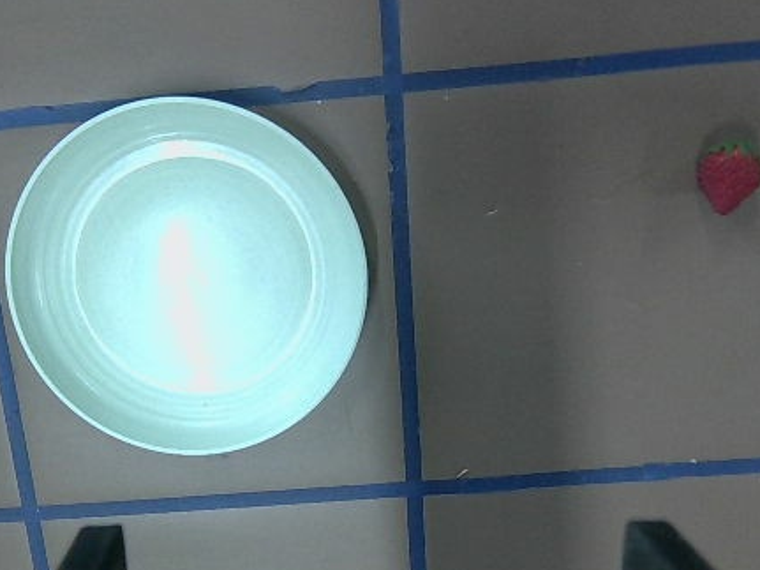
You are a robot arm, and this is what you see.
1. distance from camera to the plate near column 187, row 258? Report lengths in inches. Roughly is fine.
18 in
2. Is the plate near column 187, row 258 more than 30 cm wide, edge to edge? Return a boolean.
false
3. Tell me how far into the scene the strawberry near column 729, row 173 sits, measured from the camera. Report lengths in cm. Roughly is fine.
42 cm
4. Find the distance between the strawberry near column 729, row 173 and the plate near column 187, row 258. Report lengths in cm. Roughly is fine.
29 cm
